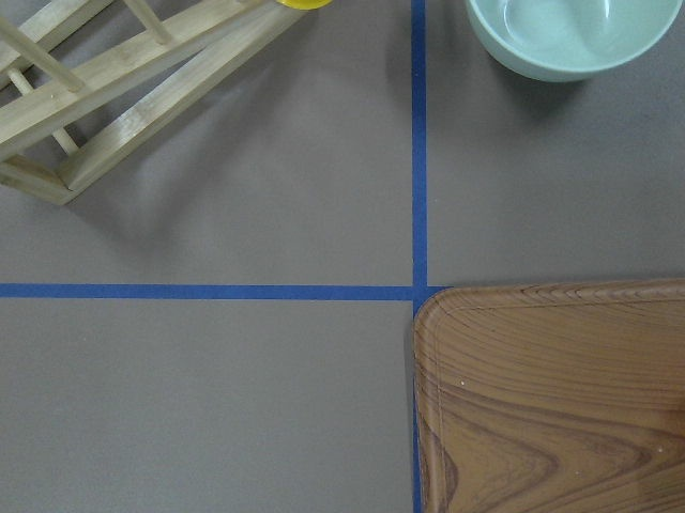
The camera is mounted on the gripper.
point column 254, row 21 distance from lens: 0.345 metres.
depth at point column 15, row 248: 0.354 metres.
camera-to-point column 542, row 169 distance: 0.346 metres.
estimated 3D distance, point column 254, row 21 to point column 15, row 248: 0.233 metres.
